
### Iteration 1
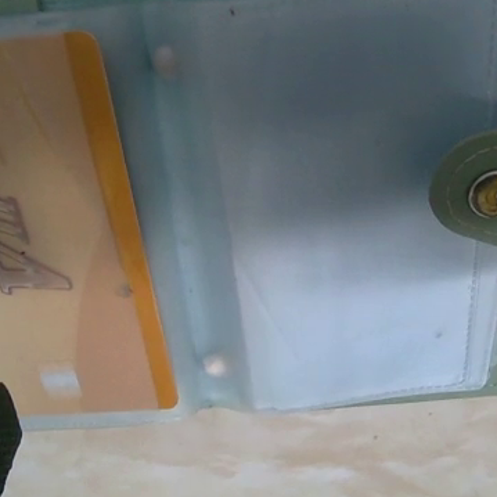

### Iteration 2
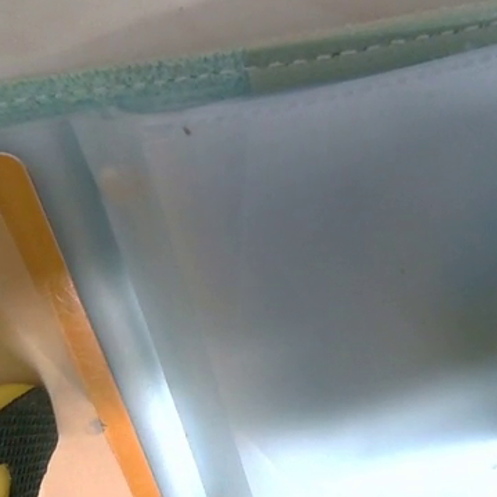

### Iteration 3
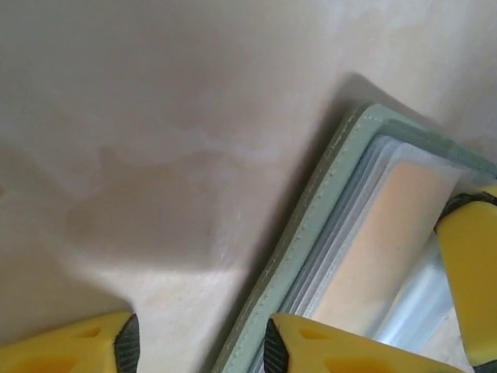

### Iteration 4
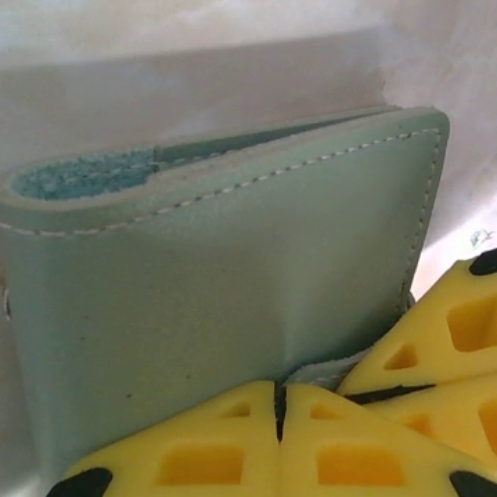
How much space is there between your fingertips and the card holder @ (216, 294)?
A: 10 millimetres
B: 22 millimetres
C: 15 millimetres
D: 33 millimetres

D: 33 millimetres

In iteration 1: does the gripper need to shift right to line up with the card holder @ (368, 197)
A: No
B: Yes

B: Yes

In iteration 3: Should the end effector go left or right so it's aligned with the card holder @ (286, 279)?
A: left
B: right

B: right

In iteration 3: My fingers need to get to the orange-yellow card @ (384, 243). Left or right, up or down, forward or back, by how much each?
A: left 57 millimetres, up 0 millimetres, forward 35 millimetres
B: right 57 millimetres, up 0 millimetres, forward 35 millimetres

B: right 57 millimetres, up 0 millimetres, forward 35 millimetres

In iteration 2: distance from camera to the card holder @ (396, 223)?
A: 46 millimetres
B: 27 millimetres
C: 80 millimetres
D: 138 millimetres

C: 80 millimetres

